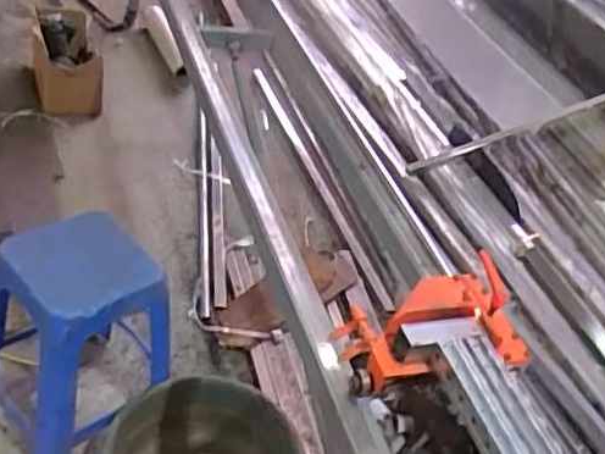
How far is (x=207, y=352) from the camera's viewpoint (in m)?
1.95

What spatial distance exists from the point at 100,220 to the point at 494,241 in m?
1.23

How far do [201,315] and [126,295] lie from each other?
0.60 metres

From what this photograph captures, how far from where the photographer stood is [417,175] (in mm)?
2523

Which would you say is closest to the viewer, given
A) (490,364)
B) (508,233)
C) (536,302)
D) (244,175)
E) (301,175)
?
(490,364)

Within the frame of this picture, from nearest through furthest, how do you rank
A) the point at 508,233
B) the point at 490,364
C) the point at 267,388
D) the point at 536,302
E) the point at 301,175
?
the point at 490,364 < the point at 267,388 < the point at 536,302 < the point at 508,233 < the point at 301,175

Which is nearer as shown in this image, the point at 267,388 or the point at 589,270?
the point at 267,388

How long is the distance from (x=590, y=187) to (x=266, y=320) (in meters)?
1.31

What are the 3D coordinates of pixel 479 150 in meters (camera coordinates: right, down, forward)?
(0.622, -0.268, 2.657)

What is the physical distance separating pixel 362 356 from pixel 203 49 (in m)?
1.32

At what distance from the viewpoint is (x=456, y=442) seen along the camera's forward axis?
1057mm

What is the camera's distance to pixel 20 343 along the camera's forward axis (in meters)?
1.81

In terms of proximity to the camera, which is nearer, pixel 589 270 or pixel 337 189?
pixel 589 270

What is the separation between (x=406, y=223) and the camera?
4.719 feet

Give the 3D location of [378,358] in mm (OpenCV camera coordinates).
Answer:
(108, 186, 1069)

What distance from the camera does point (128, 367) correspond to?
1.85 m

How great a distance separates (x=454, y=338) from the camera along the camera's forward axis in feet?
3.48

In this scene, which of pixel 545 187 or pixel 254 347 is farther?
pixel 545 187

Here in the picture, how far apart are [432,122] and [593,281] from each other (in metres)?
0.81

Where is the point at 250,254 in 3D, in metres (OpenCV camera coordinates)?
(-0.153, 0.081, 2.217)

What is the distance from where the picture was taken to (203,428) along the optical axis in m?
1.67

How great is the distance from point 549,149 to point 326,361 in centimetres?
189.9

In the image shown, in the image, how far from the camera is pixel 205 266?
2.20 meters
